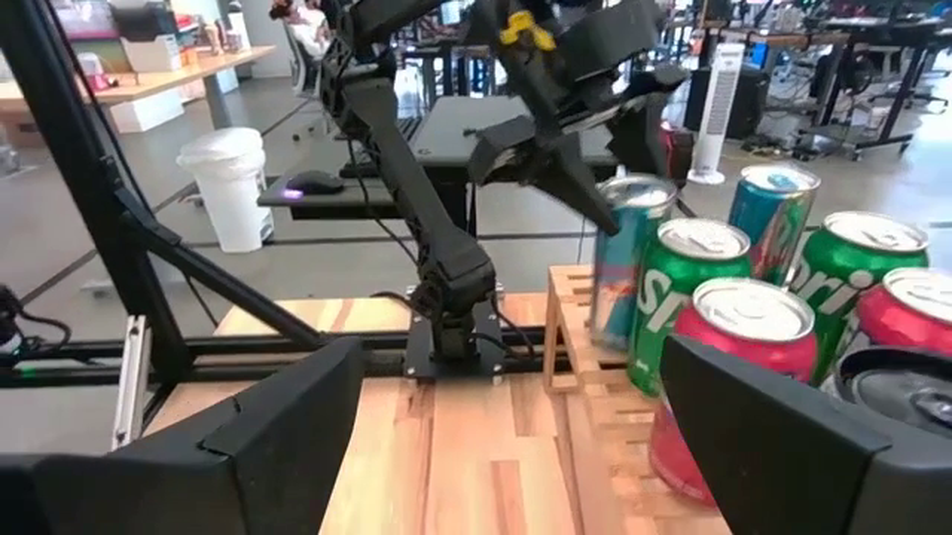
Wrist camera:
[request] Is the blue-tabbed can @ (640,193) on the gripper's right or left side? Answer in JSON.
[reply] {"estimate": "right"}
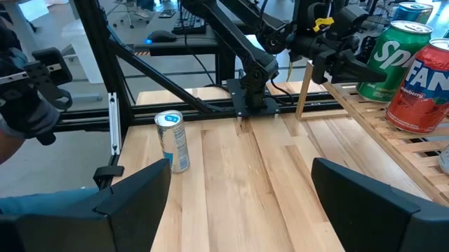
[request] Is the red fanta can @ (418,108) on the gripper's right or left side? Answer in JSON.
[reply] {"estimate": "right"}
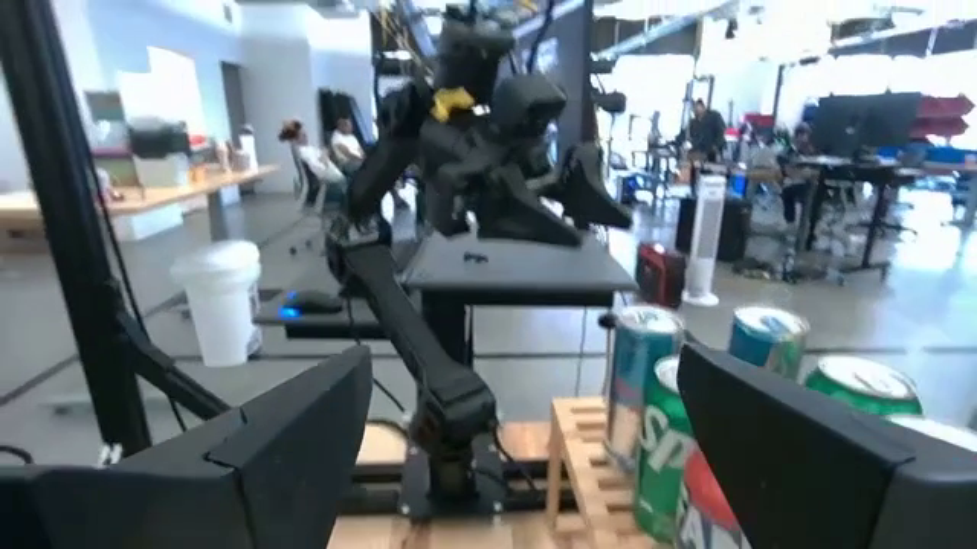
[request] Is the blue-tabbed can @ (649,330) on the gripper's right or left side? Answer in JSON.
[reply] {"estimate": "right"}
